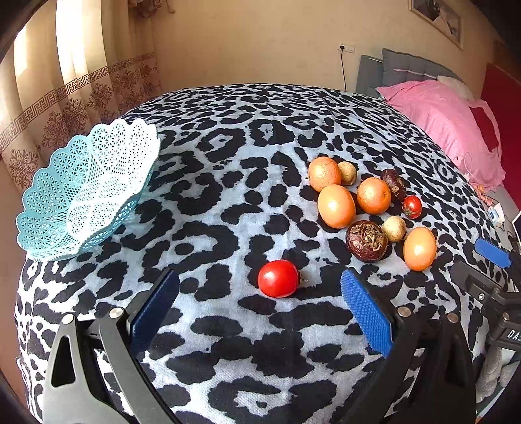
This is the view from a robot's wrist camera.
Query: Judging by the image, how wide do you think the red tomato at pixel [277, 279] is? No need to be exact. Reply in plain English.
Result: It's about 3cm across.
Query: the depth at the red tomato at pixel [277, 279]? No need to be exact. Reply in plain English.
Result: 13cm, roughly.
Query: How far off is the pale blue lattice basket at pixel [107, 161] from whoever took this picture? No need to be exact. Reply in plain English.
Result: It's roughly 22cm from the lens.
